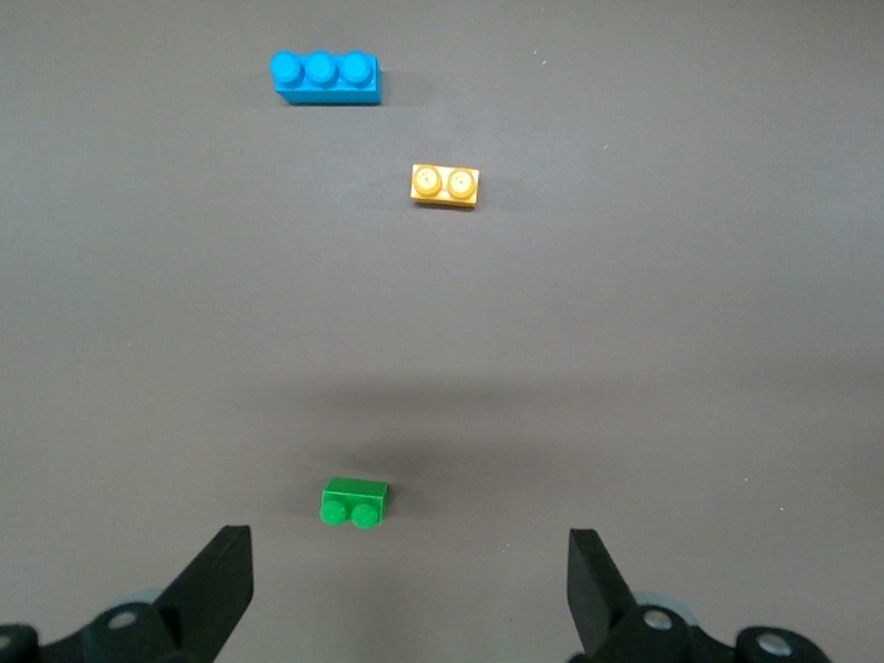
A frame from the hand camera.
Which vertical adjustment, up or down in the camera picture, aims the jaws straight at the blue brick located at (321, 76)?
Up.
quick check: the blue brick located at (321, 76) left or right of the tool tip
Left.
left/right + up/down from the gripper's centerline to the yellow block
Right 4 mm, then up 172 mm.
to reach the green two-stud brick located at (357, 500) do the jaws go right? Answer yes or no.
No.
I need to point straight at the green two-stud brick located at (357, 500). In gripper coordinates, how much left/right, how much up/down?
Left 81 mm, then down 136 mm.
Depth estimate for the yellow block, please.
491 mm.
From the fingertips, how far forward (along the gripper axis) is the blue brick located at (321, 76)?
333 mm.
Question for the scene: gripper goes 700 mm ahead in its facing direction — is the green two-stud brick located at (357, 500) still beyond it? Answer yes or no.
No.
